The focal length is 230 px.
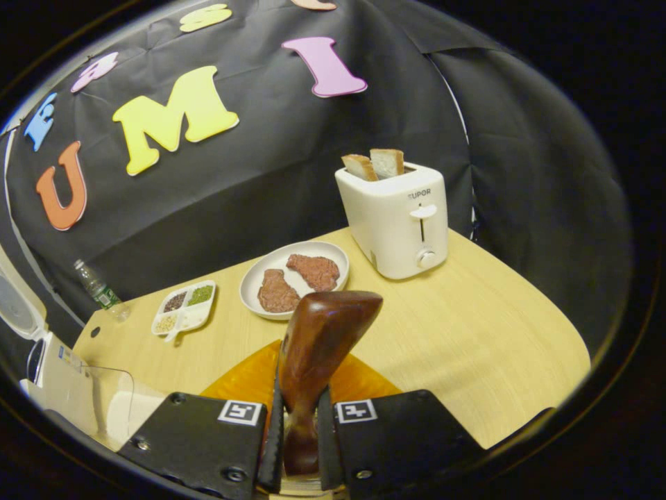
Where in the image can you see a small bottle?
(98, 288)

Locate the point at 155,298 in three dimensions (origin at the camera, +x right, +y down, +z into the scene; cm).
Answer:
(-48.0, 15.4, 45.8)

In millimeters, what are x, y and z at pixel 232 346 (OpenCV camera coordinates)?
(-145, 165, 282)

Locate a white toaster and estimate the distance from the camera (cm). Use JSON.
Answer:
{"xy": [396, 215], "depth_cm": 26.2}

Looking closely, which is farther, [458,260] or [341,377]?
[458,260]

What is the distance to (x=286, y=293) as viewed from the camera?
13.85 inches

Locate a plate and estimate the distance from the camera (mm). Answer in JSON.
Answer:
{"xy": [337, 257], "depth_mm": 398}

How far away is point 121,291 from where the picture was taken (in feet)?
1.65

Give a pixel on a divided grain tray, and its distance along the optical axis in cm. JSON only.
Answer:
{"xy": [184, 305], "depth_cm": 38.4}

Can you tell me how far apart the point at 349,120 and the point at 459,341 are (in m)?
0.61

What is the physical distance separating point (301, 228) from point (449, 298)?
1.471 feet

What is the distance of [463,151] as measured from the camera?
2.116 feet

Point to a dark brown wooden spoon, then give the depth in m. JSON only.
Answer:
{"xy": [320, 340], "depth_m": 0.070}

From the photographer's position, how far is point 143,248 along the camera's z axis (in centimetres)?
48.6

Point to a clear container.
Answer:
(105, 406)

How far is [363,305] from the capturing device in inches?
2.94

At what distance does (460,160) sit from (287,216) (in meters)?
0.67

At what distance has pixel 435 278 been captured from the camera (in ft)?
1.02

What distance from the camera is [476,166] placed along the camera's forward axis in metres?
0.65

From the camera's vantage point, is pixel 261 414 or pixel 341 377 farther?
pixel 341 377

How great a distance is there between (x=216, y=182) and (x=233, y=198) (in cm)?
6.9

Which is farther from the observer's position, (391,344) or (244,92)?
(244,92)

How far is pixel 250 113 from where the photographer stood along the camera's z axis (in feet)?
1.47
